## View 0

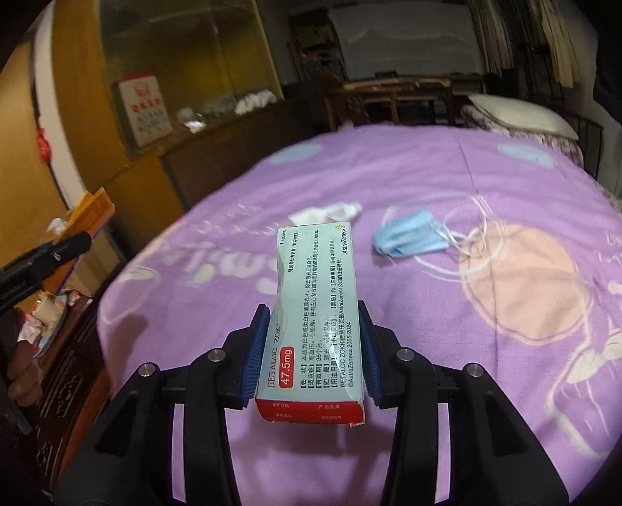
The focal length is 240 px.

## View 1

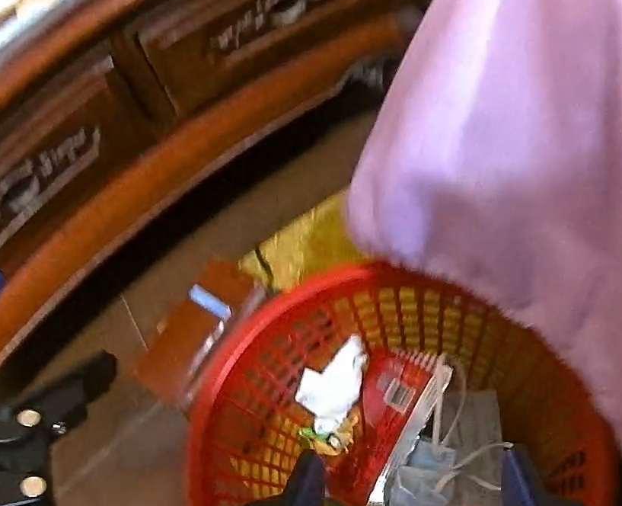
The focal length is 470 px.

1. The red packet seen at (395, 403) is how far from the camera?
About 26.2 centimetres
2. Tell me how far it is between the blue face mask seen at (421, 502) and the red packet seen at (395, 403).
About 6.1 centimetres
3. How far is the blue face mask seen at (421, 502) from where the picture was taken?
About 23.3 centimetres
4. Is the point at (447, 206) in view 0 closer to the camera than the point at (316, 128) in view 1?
Yes
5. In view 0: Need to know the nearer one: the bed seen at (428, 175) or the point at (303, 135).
The bed seen at (428, 175)
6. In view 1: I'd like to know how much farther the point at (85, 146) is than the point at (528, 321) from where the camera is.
About 29.7 centimetres
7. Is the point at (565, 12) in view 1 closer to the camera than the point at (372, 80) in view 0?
Yes
